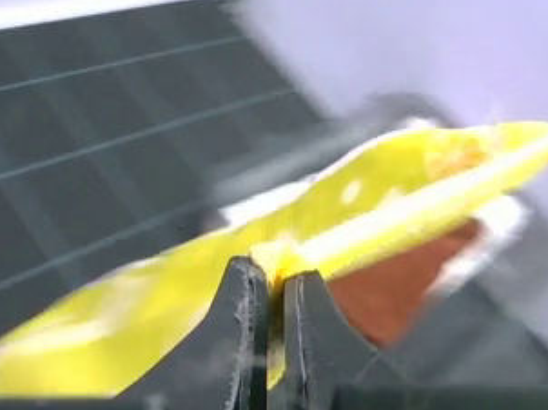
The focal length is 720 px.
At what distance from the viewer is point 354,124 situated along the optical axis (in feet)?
2.914

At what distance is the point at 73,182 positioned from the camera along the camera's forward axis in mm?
730

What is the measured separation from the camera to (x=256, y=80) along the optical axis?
96.6 cm

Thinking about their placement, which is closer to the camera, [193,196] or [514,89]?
[193,196]

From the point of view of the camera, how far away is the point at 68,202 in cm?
71.2

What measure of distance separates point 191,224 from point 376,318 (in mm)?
217

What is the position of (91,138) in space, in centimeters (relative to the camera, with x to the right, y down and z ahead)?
(-19.8, -7.2, 77.7)

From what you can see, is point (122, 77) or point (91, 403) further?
point (122, 77)

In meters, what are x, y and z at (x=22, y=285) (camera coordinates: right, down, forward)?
(-0.222, 0.071, 0.637)

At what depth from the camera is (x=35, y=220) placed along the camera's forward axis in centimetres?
68.4

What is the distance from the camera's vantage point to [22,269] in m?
0.646

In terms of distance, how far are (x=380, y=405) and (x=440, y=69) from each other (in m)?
0.960

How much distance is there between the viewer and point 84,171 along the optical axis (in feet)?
2.444

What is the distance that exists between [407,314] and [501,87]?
34.1cm

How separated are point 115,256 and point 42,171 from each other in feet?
0.388

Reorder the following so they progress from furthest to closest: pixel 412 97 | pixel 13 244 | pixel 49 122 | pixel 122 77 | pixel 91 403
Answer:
pixel 412 97
pixel 122 77
pixel 49 122
pixel 13 244
pixel 91 403

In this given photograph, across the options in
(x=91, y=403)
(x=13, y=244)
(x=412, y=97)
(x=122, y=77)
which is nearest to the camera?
(x=91, y=403)

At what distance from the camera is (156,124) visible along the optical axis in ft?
2.734

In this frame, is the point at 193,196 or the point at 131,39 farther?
the point at 131,39

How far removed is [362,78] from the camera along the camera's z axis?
1.036 m

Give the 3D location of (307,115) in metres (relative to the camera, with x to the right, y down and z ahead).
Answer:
(0.046, -0.122, 0.966)

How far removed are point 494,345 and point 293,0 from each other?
577 millimetres

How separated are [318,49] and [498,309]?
461 mm
